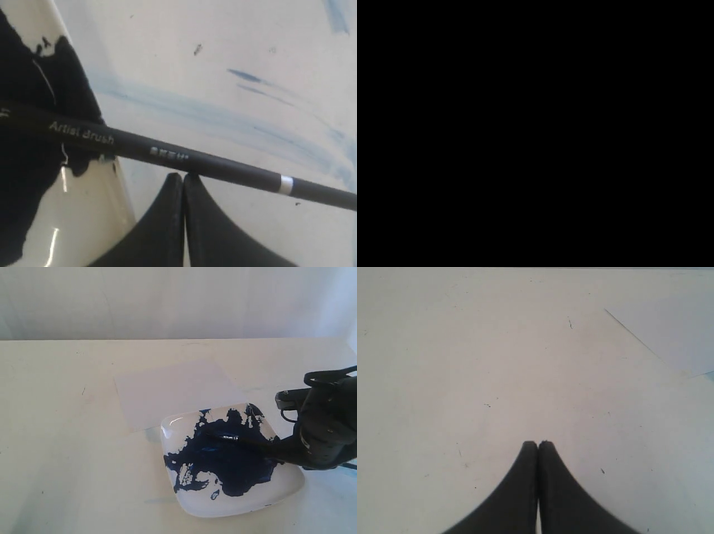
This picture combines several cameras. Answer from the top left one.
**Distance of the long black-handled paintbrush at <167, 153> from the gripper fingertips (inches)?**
0.9

